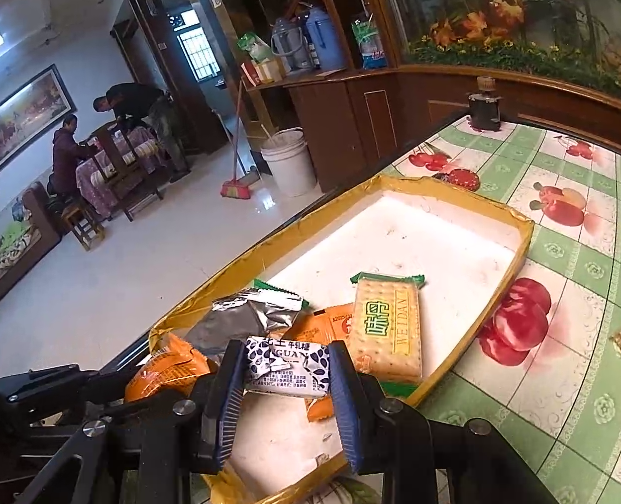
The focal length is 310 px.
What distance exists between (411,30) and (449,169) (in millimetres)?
1141

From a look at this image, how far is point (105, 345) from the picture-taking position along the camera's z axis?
1.416 meters

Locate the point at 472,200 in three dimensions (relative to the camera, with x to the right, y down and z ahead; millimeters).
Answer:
(148, -48, 248)

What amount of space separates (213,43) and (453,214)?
2.288 metres

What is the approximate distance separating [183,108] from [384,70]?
286.4 cm

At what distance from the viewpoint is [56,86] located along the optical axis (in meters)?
2.978

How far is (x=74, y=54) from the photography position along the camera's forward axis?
9.639ft

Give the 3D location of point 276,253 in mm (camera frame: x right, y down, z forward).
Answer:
(-32, 1, 293)

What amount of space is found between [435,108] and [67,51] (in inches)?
205.78

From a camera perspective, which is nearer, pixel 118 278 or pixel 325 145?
pixel 325 145

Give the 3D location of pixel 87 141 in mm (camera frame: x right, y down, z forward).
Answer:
(-2093, -1108, 2218)

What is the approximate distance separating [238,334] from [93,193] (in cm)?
330.1

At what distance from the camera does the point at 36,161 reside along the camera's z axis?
10.350 feet

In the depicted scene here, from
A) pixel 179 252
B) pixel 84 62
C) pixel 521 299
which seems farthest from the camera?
pixel 84 62

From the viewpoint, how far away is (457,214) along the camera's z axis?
0.271 m

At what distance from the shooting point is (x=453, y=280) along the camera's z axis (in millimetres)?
238

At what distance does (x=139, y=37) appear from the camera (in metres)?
3.100

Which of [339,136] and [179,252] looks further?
[179,252]

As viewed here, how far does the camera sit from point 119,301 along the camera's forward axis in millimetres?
1698

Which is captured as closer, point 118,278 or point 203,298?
point 203,298

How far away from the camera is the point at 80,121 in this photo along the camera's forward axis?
3.454 meters

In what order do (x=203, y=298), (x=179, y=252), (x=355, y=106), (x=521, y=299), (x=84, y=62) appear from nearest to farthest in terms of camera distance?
(x=521, y=299), (x=203, y=298), (x=355, y=106), (x=179, y=252), (x=84, y=62)

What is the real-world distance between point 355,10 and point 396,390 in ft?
5.281
